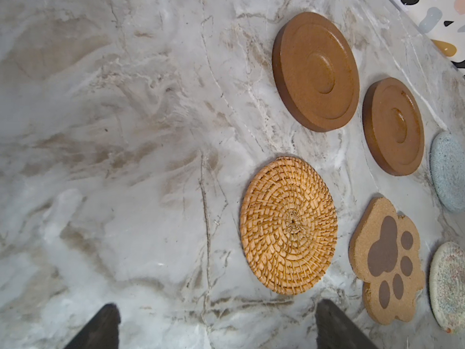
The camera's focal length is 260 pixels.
The gripper's remaining advance to be level with the paw-shaped coaster at <384, 245> is 15.0 cm.
From the end effector fingertips to the round woven rattan coaster at <287, 217> it is 14.1 cm.
To be in line with the paw-shaped coaster at <384, 245>, the fingertips should slide 17.6 cm to the right.
